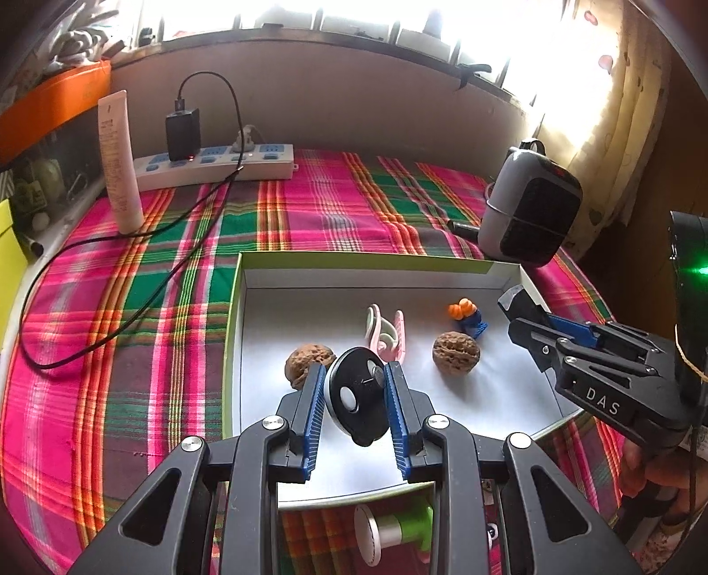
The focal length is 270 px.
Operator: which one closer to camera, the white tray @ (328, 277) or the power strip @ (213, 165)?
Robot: white tray
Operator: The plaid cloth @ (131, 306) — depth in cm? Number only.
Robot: 15.6
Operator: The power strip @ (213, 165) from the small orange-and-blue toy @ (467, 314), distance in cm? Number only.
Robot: 31.9
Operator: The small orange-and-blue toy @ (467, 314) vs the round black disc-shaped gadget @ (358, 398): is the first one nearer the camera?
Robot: No
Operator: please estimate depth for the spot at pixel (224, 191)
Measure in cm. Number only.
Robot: 27.3
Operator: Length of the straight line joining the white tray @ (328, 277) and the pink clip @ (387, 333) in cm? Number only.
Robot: 5.8
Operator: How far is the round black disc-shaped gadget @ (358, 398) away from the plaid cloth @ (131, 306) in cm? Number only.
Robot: 18.1
